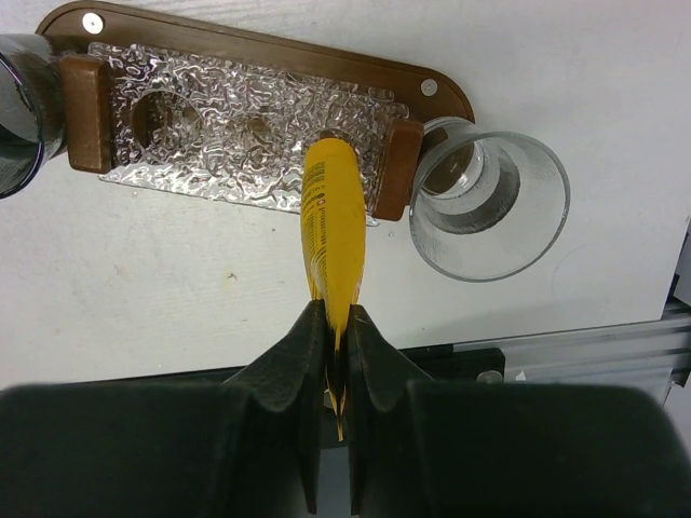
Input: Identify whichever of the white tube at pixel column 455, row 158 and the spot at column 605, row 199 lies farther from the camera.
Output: Not in view
Input: Tell me how far into the scene the spot at column 110, row 463 sits, measured from the camera.
Output: Around 2.9 cm
Input: Check: the tray at pixel column 259, row 43 nearer than 40 cm to camera?
Output: Yes
